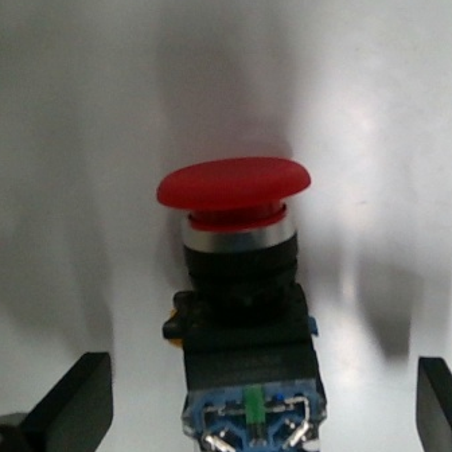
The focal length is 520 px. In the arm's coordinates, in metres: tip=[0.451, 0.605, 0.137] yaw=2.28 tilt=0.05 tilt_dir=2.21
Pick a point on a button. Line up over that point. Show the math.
Button: at (240, 312)
Going straight down, the gripper lands at: (269, 369)
Offset right in the picture ≈ -0.006 m
Offset up in the picture ≈ 0.030 m
Picture right, in the arm's axes = (cos(yaw), sin(yaw)) = (cos(2.28), sin(2.28)) = (-0.651, 0.759)
Picture up, in the arm's axes = (-sin(yaw), cos(yaw)) = (-0.759, -0.651)
Move = offset right × picture right + offset up × picture up = -0.006 × (-0.651, 0.759) + 0.030 × (-0.759, -0.651) = (-0.019, -0.024) m
New position = tip + move = (0.451, 0.605) + (-0.019, -0.024) = (0.432, 0.581) m
Distance to move = √((-0.019)² + (-0.024)²) = 0.031 m
Lined up already (within 0.02 m)? 0.031 ≥ 0.02, so no
